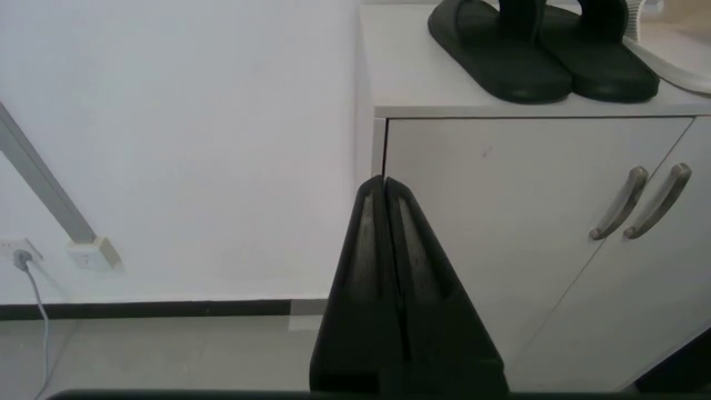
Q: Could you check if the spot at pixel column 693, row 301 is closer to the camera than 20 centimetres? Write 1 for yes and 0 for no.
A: 0
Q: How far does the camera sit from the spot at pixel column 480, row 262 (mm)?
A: 343 millimetres from the camera.
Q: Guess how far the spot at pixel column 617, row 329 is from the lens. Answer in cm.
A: Roughly 46.1 centimetres.
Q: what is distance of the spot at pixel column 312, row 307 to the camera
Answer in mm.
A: About 801 millimetres from the camera.
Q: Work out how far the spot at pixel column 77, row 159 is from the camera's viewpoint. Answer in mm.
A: I'd say 526 millimetres.
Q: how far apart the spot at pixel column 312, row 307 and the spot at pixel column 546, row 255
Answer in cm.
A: Looks like 56.0 centimetres.
